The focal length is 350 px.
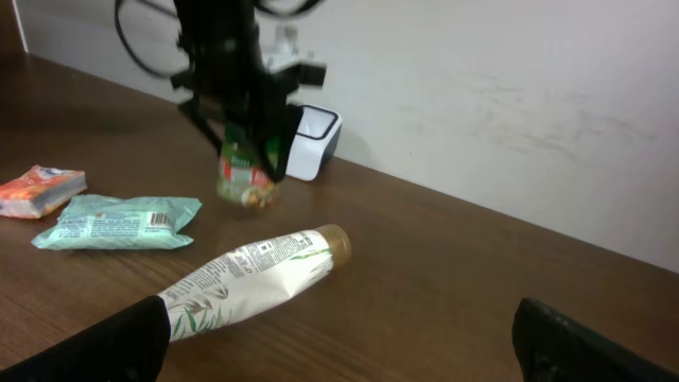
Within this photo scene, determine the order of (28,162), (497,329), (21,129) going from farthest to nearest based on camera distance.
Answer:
(21,129) > (28,162) > (497,329)

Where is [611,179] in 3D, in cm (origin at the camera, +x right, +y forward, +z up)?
(42.4, 52.5, 1.5)

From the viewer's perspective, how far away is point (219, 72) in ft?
0.88

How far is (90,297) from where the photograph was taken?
0.29 metres

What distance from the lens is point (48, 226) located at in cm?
34.9

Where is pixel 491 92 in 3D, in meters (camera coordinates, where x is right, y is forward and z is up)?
(0.242, 0.535, 0.151)

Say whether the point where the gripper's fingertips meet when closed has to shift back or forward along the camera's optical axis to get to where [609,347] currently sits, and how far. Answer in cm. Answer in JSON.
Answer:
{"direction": "back", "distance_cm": 2.9}

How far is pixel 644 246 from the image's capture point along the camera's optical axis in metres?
0.55

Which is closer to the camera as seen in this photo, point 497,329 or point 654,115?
point 497,329

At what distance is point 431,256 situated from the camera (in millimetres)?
442

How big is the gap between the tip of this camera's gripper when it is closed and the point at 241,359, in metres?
0.21

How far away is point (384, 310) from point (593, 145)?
0.43 meters

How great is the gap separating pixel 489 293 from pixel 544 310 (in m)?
0.35

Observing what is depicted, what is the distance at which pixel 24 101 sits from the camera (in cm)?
60.6

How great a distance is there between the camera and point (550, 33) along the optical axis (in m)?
0.48

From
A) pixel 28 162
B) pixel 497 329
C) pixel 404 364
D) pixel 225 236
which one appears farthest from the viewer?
pixel 28 162

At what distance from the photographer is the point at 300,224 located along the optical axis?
0.45 metres

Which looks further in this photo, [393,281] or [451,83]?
[451,83]

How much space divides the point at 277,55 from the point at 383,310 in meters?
0.27

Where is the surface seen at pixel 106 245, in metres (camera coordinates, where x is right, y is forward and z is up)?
(-0.216, 0.321, -0.053)

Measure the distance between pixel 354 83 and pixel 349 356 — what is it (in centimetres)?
45.5

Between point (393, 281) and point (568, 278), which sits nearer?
point (393, 281)

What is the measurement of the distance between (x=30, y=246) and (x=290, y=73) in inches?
11.59

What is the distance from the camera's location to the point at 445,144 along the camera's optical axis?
1.941 ft

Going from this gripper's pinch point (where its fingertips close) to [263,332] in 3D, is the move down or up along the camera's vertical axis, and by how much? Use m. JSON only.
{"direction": "down", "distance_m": 0.087}

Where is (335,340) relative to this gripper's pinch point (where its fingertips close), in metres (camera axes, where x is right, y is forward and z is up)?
(0.000, 0.205, -0.096)

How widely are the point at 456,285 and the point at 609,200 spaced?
335mm
